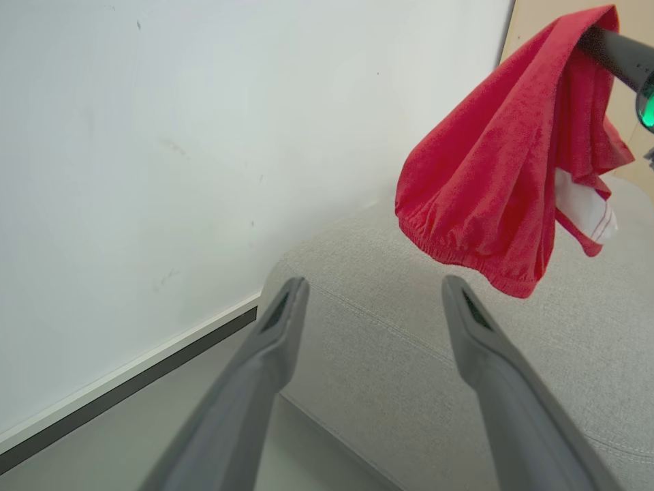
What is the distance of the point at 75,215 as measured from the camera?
499 millimetres

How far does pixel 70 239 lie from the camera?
1.653 feet

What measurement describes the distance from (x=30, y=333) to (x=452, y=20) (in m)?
1.29

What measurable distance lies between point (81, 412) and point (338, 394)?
47.0 centimetres

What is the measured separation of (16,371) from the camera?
19.86 inches

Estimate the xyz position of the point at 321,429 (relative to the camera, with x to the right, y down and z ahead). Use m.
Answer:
(-0.009, 0.284, 0.499)

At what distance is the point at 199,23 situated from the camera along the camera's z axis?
20.72 inches

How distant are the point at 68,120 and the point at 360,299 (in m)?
0.44

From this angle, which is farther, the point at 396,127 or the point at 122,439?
the point at 396,127

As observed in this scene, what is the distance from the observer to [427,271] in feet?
1.47

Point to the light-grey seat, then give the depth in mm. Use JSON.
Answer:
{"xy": [576, 354], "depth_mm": 327}

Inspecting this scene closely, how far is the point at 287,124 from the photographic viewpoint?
715mm

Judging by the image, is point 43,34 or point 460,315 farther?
point 43,34

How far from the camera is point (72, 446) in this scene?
0.58 metres

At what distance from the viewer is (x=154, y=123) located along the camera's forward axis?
1.749 feet

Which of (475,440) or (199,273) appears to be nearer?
(475,440)

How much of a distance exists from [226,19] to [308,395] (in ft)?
1.96

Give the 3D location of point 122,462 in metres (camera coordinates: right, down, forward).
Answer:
(-0.340, 0.361, 0.560)
